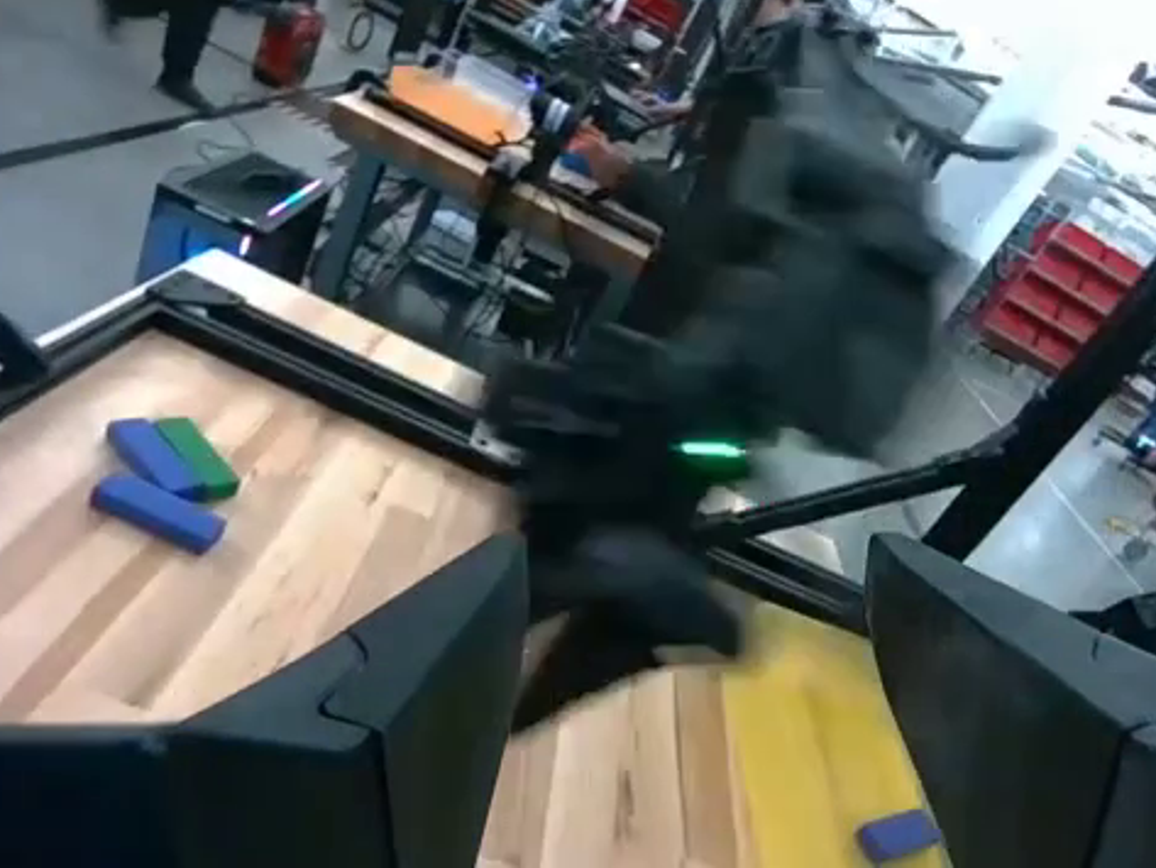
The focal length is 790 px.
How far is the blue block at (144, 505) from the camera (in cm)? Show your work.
Actual span ≈ 7.8 cm
Edges: (98, 484), (219, 539)
Span in pixels = √((219 - 98)² + (539 - 484)²) = 133 px
Depth = focal length · actual span / span in pixels = 790 · 7.8 / 133 = 46.3 cm
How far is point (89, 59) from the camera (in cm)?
327.9
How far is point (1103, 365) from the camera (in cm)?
64.7
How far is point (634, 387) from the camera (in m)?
0.283
